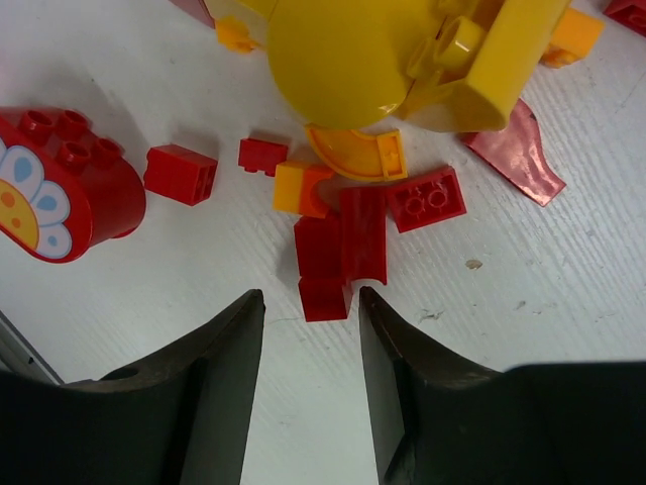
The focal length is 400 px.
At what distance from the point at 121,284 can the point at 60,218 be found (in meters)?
0.051

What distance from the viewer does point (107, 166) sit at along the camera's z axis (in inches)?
5.85

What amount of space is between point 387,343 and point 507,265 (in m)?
0.079

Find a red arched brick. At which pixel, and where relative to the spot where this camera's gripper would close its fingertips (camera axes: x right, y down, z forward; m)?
(363, 234), offset (0.019, -0.023, -0.008)

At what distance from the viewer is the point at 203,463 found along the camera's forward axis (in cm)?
7.3

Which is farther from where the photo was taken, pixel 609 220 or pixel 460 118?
pixel 609 220

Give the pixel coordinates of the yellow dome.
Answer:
(343, 56)

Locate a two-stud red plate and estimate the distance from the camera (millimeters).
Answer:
(429, 199), 136 millimeters

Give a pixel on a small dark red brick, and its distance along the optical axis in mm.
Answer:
(325, 300), 148 mm

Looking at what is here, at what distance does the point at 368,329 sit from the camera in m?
0.111

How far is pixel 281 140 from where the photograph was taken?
0.482 feet

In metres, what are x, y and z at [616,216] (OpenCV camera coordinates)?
(0.100, -0.010, 0.136)

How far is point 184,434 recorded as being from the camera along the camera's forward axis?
6.3 cm

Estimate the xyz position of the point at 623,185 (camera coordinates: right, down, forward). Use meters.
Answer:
(0.100, -0.020, 0.132)

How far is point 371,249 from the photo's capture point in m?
0.142

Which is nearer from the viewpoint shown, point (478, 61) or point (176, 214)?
point (478, 61)

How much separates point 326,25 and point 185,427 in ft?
0.302

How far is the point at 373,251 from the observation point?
0.465 feet

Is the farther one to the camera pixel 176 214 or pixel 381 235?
pixel 176 214

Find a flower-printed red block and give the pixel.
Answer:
[61, 192]

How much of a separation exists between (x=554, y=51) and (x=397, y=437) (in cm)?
11.6

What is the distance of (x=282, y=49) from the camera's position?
0.096 m
